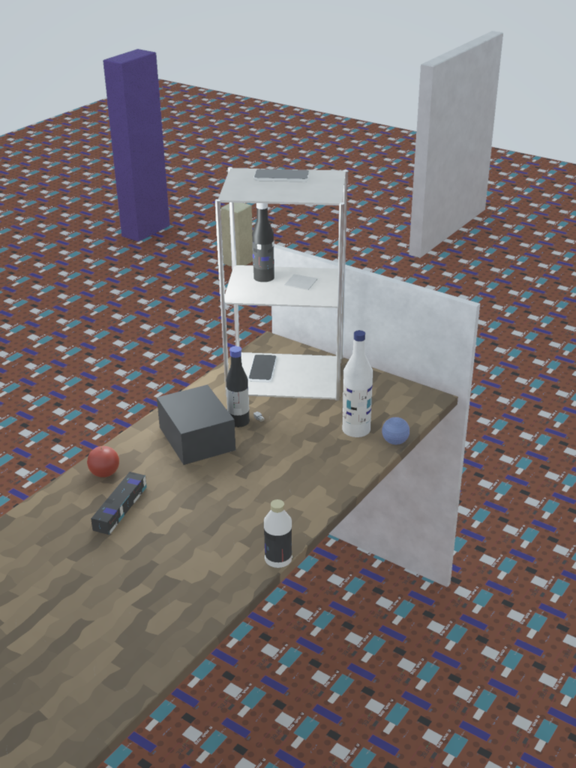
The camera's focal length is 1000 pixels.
The bottle at (238, 389) is at a depth of 8.8 ft.
Comparing pixel (553, 451) with the tile at (301, 282), the object at greater depth is pixel (553, 451).
The vector from pixel (432, 143) to the ball at (395, 430) has a length of 9.4 ft.
The range from the camera to the box at (196, 424) is 8.5 ft.
The camera is separated from pixel (432, 143) by 16.7 ft.
From the lens, the ball at (395, 430) is about 8.6 ft away.
Behind pixel (260, 247), at a greater camera distance, sits pixel (389, 606), by 1.6 ft.
Relative to the camera, pixel (332, 366) sits at a depth of 9.8 ft.
